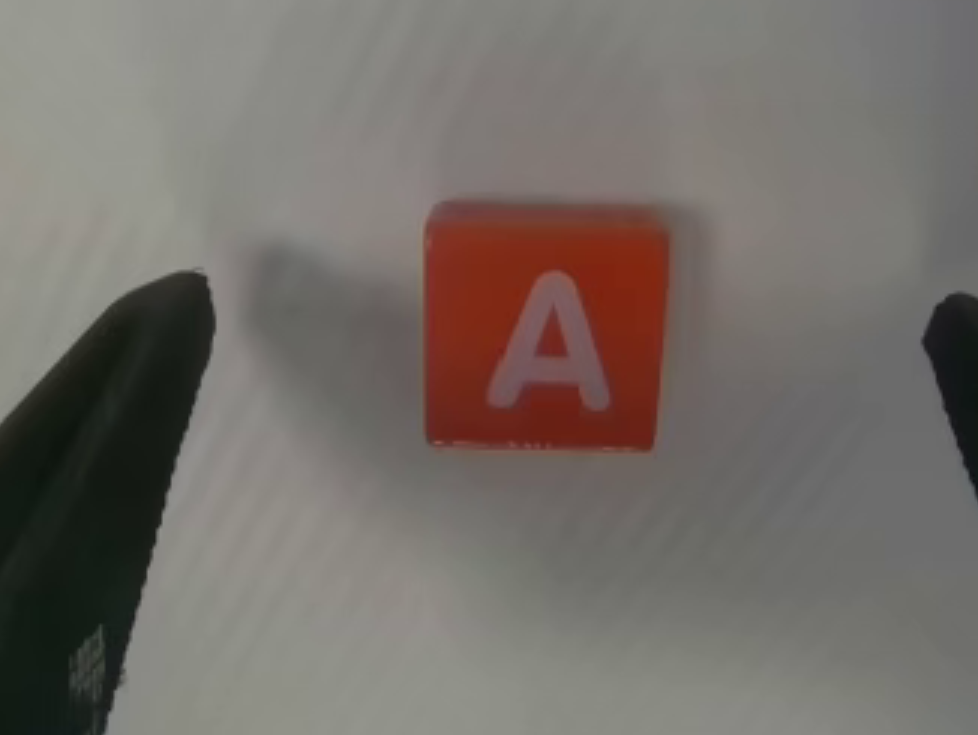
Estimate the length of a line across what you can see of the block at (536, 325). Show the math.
True size ≈ 3.0 cm
Edge pixels: (424, 325), (664, 325)
Size in the image = 664 − 424 = 240 px
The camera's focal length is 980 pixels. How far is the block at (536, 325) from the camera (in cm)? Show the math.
Depth = focal length × true size ÷ size in the image = 980 × 3.0 ÷ 240 = 12.2 cm
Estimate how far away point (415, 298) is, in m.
0.137
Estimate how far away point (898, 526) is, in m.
0.148
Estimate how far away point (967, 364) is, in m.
0.116
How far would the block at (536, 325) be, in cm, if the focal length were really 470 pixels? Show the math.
Depth = focal length × true size ÷ size in the image = 470 × 3.0 ÷ 240 = 5.9 cm
